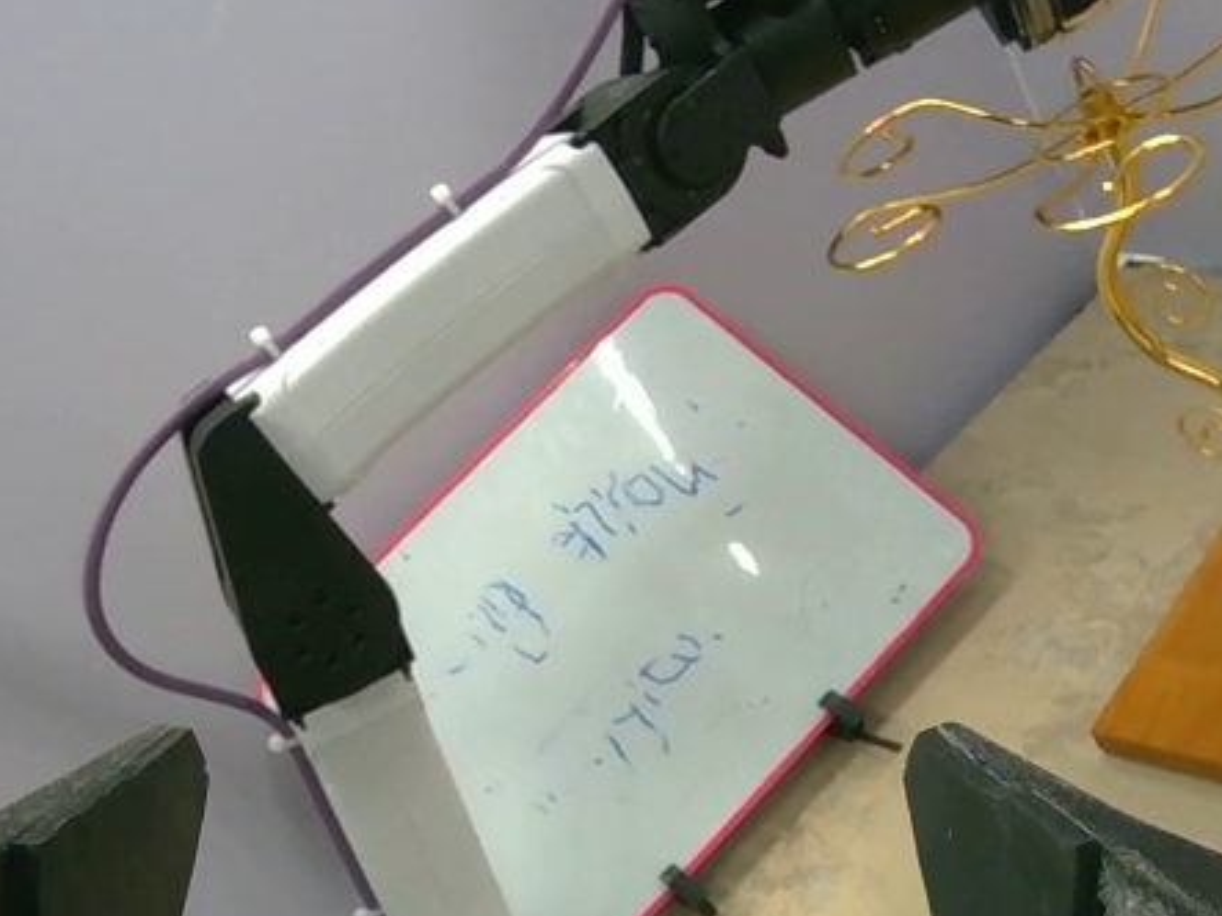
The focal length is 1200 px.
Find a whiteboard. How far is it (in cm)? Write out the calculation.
Position in the image: (677, 564)
Edges: (458, 477), (781, 769)
Size in pixels = sqrt((781 - 458)**2 + (769 - 477)**2) = 435 px
True size ~ 29.2 cm
Depth = focal length * true size / size in pixels = 1200 * 29.2 / 435 = 80.6 cm
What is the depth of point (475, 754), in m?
0.781
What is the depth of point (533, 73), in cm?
78.9
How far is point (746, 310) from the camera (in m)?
0.902
